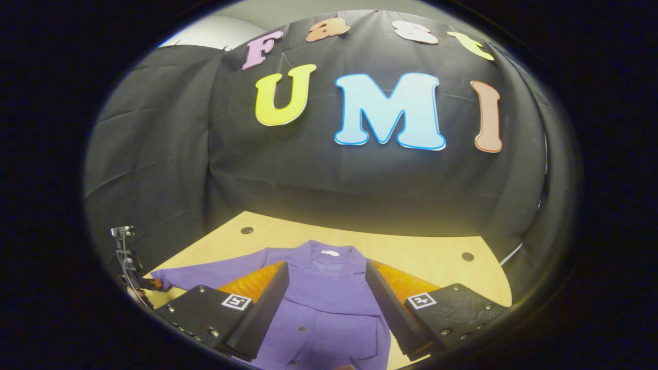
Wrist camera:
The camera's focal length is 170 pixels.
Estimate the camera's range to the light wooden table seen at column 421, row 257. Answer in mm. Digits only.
430
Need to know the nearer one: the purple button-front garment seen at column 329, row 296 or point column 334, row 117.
purple button-front garment seen at column 329, row 296
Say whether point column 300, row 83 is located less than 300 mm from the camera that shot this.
no
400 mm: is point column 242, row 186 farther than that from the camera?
yes
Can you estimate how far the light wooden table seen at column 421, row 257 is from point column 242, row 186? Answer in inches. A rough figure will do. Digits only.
33
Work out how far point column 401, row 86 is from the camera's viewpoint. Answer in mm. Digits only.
392
